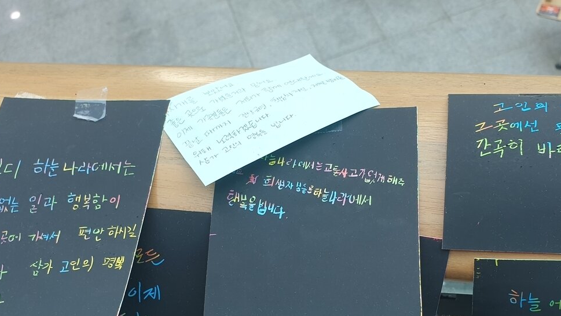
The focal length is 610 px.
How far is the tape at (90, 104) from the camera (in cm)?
36.5
